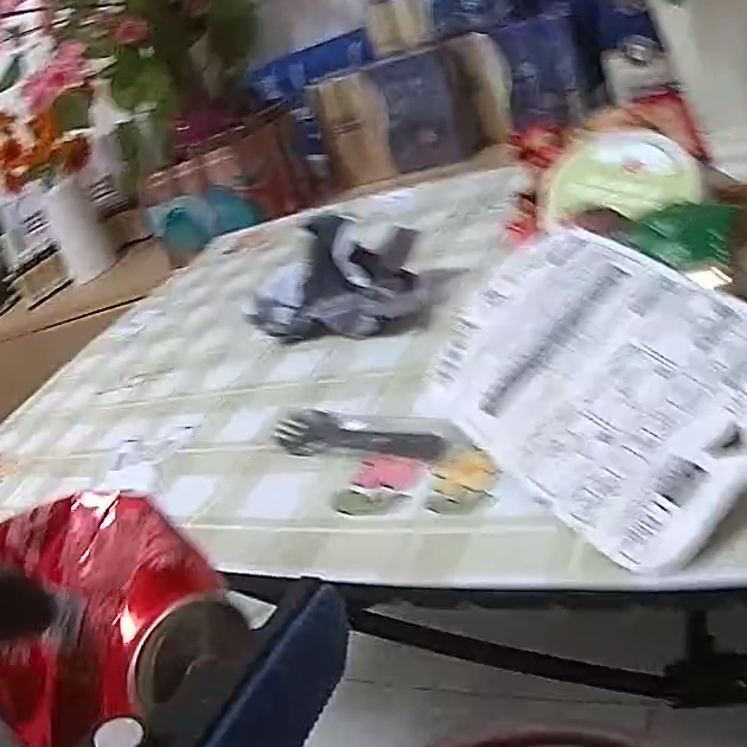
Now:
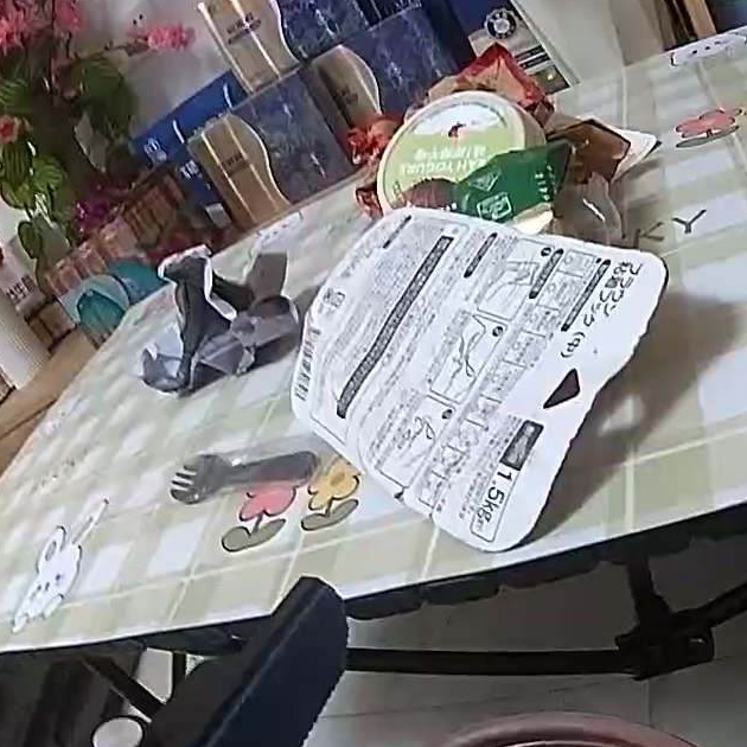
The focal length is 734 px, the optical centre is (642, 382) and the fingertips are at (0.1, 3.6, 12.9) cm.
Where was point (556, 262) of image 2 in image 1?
[730, 323]
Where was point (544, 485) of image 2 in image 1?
[701, 524]
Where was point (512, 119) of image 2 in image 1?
[688, 170]
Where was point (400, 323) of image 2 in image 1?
[564, 340]
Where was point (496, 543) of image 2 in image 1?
[643, 567]
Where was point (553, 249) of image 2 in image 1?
[728, 310]
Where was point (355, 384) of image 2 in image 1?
[506, 386]
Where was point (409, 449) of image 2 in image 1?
[562, 462]
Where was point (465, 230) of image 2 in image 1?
[642, 270]
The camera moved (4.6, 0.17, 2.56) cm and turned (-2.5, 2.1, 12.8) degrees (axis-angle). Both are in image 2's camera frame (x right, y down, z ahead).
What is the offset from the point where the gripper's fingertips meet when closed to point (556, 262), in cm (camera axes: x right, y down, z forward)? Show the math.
Match in image 1: (730, 323)
Lens distortion: small
Without the rotation = (730, 323) rotated by (2.5, -2.1, -12.8) degrees = (685, 276)
Shift in x = 685 - 556 = 129 px
Pixels from centre = 685 - 642 = 43 px
Depth = (focal length · move right - pixels from centre · move ahead) / shift = (734 · 4.6 - 43 · 2.56) / 129 = (3376.4 - 110.08) / 129 = 3266.32 / 129 = 25.3 cm
Right of the camera = (x - centre x) · depth / focal length = (556 - 642) · 25.3 / 734 = -3.0 cm
Down from the camera = (y - centre y) · depth / focal length = (262 - 382) · 25.3 / 734 = -4.1 cm
Offset = (right, down, depth) - fingertips = (-3.0, -4.1, 25.3) - (0.1, 3.6, 12.9) = (-3.1, -7.7, 12.4) cm
Would the fingertips close on that exact spot? no
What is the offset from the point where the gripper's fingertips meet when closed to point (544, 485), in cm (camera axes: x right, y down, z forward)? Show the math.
Match in image 1: (701, 524)
Lens distortion: small
Without the rotation = (701, 524) rotated by (2.5, -2.1, -12.8) degrees = (700, 478)
Shift in x = 700 - 544 = 156 px
Pixels from centre = 700 - 642 = 58 px
Depth = (focal length · move right - pixels from centre · move ahead) / shift = (734 · 4.6 - 58 · 2.56) / 156 = (3376.4 - 148.48) / 156 = 3227.92 / 156 = 20.7 cm
Right of the camera = (x - centre x) · depth / focal length = (544 - 642) · 20.7 / 734 = -2.8 cm
Down from the camera = (y - centre y) · depth / focal length = (485 - 382) · 20.7 / 734 = 2.9 cm
Offset = (right, down, depth) - fingertips = (-2.8, 2.9, 20.7) - (0.1, 3.6, 12.9) = (-2.9, -0.7, 7.8) cm
Would the fingertips close on that exact spot? no
